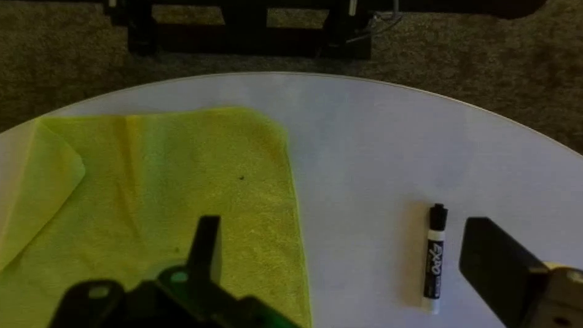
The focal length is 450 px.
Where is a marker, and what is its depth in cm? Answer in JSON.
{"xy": [437, 214], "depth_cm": 49.0}
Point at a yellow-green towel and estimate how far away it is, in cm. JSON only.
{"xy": [129, 174], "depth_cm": 49.2}
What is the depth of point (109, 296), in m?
0.105
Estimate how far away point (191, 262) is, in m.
0.127
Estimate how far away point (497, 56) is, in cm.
114.5
